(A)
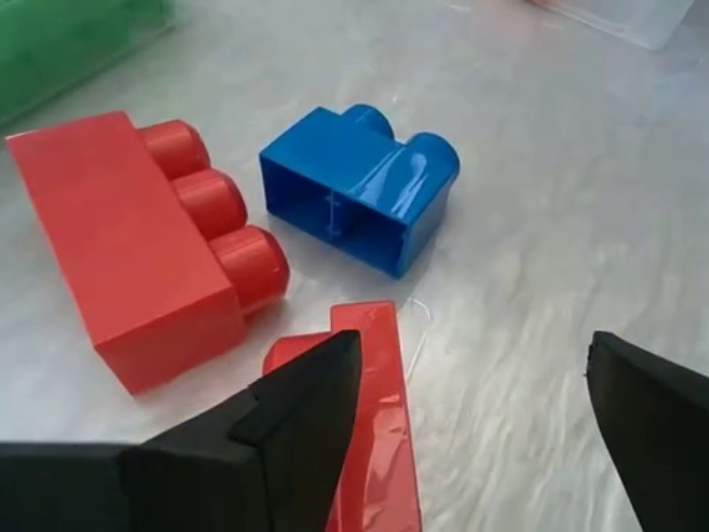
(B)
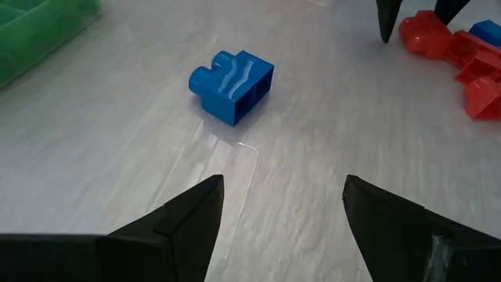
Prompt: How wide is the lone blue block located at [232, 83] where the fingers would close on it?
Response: About 6.8cm, judging by the image.

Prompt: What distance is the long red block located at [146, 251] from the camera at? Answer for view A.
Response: I'd say 13.4cm.

